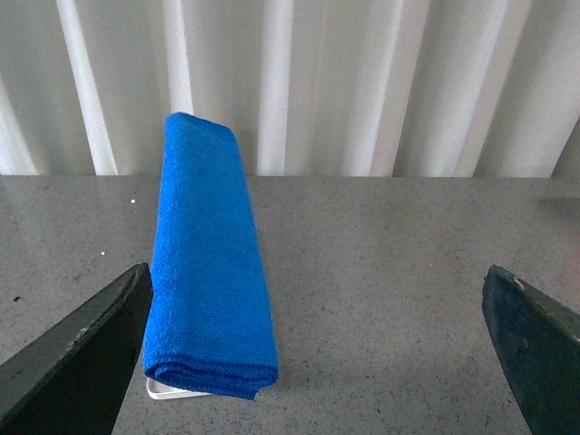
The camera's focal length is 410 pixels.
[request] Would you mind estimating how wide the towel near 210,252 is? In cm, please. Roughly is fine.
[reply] 9
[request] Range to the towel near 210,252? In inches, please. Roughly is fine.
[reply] 13
